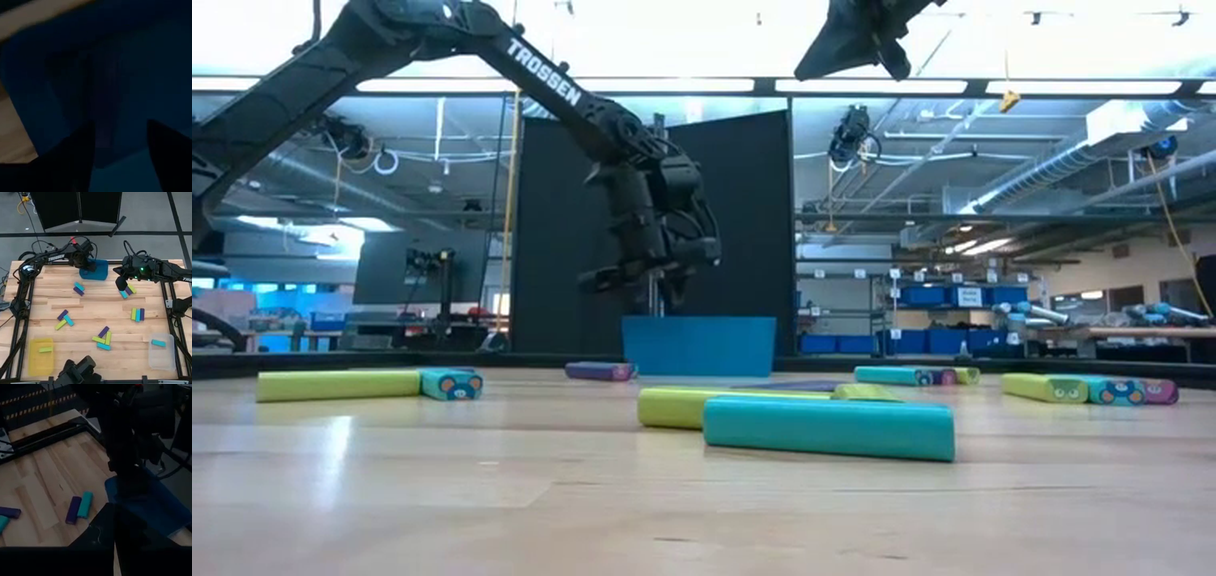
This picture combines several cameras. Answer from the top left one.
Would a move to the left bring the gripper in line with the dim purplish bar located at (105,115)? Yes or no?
yes
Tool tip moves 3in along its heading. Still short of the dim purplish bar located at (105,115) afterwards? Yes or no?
no
